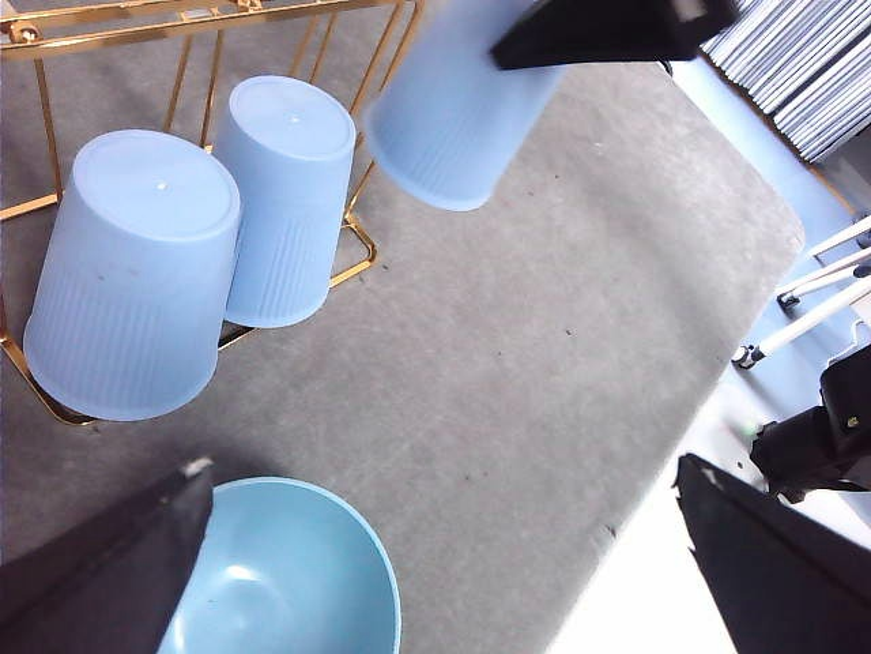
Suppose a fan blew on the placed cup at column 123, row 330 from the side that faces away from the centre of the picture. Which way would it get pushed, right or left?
Right

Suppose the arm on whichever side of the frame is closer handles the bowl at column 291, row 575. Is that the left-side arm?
Yes

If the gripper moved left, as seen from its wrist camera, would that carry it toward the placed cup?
Yes

